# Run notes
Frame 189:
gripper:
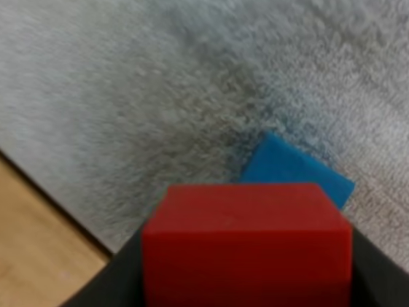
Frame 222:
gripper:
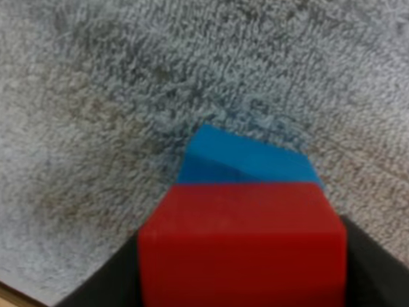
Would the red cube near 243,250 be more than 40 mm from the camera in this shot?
yes
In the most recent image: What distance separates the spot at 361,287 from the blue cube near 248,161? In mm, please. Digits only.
49
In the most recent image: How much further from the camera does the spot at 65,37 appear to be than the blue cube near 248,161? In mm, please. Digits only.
24
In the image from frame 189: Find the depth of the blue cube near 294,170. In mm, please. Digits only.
176
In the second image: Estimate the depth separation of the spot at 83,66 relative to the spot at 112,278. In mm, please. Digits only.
62
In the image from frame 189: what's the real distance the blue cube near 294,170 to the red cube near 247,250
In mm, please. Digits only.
92
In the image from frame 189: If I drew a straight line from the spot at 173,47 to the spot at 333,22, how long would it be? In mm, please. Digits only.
76
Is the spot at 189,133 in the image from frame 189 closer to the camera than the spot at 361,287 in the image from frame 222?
no
